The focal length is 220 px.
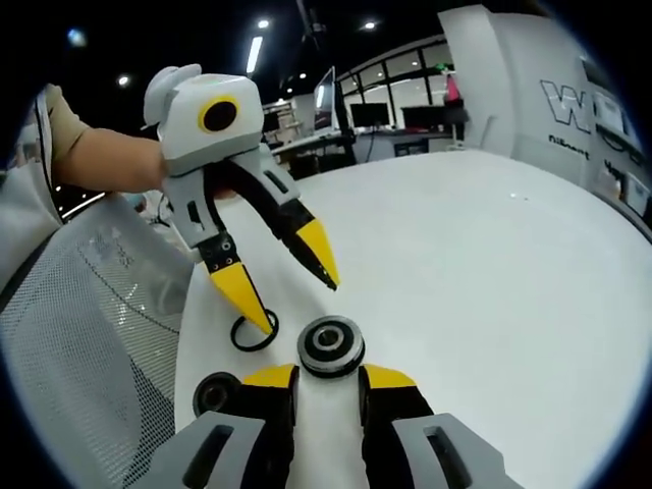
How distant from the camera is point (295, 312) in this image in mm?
178

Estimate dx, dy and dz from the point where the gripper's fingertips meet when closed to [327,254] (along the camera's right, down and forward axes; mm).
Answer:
(-5, -65, 22)

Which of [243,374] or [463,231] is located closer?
[243,374]

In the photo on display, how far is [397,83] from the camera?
252.2cm

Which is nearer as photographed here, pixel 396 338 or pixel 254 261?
pixel 396 338

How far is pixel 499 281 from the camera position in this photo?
0.505 feet

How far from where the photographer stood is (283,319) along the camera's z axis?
0.173 m

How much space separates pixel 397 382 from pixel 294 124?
4102 mm

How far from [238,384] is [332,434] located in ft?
0.208

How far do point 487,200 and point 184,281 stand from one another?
520 millimetres

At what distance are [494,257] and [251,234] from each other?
339 millimetres

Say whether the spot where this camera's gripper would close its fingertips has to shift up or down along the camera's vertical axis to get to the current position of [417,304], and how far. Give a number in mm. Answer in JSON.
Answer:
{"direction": "up", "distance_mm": 26}

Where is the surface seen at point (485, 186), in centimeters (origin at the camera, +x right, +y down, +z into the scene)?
(33.6, -15.4, 35.4)

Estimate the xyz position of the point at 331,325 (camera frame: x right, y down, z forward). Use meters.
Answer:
(0.002, 0.043, 0.136)

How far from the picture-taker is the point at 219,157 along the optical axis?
13.0 cm

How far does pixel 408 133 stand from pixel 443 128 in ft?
1.862

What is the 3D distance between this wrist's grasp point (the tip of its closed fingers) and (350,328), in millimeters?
21

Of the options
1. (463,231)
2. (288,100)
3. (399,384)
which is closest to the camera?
(399,384)

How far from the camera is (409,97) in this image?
2.518 metres

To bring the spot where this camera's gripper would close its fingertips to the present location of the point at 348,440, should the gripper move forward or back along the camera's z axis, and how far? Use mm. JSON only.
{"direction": "back", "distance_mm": 39}

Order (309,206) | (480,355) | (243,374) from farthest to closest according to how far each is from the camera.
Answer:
(309,206) > (243,374) > (480,355)

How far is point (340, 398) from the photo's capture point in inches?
4.33

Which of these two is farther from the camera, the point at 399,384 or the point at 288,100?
the point at 288,100

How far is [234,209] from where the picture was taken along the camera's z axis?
48.1cm

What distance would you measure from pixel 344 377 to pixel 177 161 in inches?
6.92

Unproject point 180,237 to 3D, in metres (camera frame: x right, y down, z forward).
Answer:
(-0.093, -0.013, 0.112)

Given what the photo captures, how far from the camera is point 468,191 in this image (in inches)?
13.41
